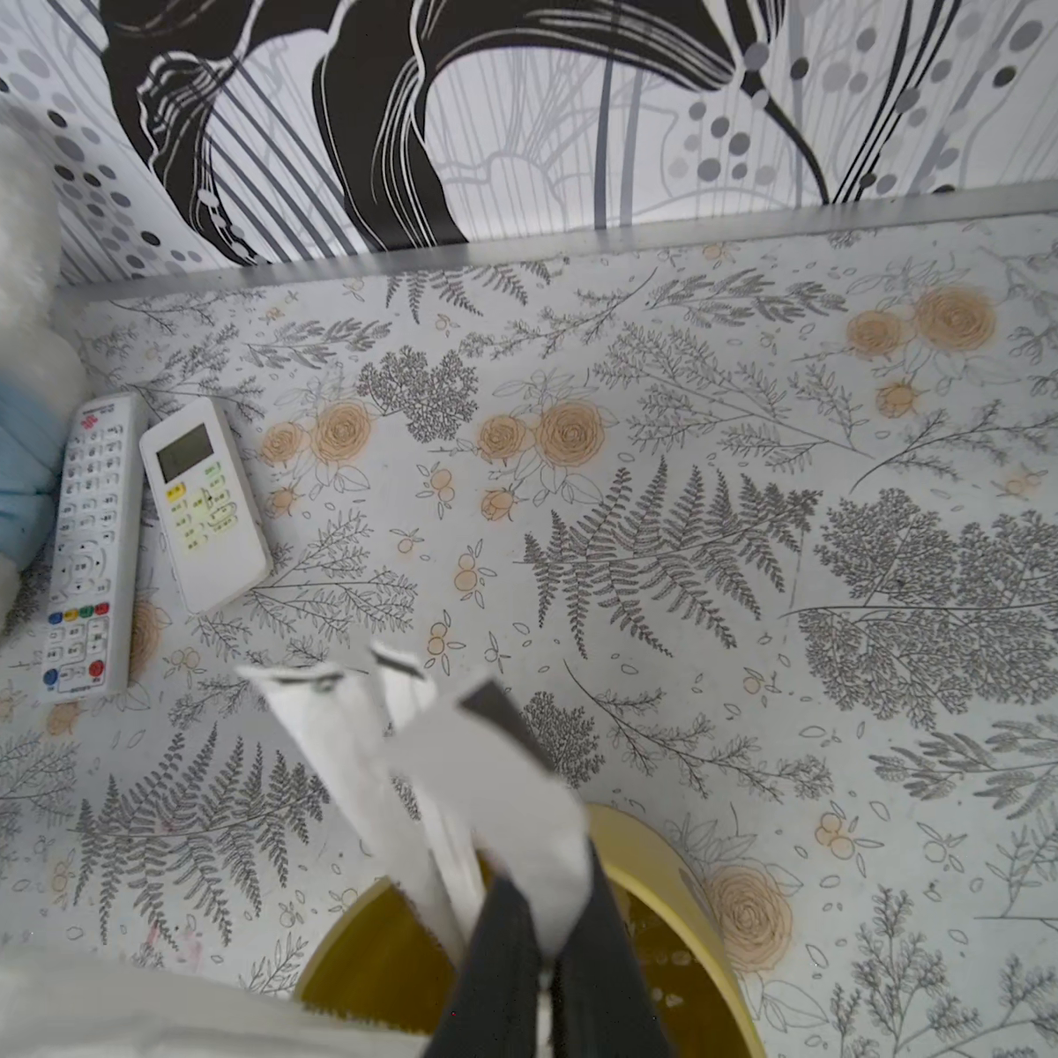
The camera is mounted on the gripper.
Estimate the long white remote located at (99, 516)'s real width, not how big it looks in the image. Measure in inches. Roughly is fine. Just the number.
2
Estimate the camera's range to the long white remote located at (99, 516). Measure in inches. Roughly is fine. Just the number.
14
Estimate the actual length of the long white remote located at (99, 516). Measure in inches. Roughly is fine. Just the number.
7
